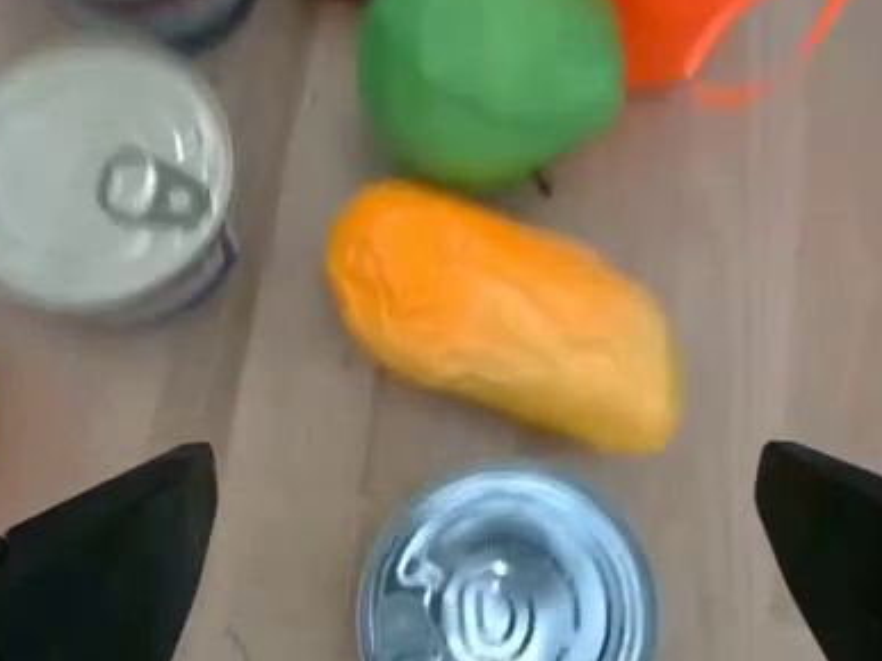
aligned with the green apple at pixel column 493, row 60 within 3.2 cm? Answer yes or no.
no
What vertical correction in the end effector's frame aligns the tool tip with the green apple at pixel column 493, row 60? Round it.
The gripper's vertical error to the green apple at pixel column 493, row 60, expressed in its own frame, is 2 in up.
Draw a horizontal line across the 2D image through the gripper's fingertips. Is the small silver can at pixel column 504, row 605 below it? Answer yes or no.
Yes.
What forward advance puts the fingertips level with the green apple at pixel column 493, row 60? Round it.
4 in ahead.
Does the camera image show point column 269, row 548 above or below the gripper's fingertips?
Point column 269, row 548 appears below the gripper's fingertips in the camera image.
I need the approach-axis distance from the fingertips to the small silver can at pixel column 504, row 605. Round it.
Still 3 in.
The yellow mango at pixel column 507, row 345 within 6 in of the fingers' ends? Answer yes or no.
yes
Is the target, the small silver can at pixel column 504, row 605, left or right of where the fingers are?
Pretty sure it's right.
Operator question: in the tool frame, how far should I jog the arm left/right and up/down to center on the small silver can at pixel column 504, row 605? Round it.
The gripper should go 1 in to the right and 3 in down.
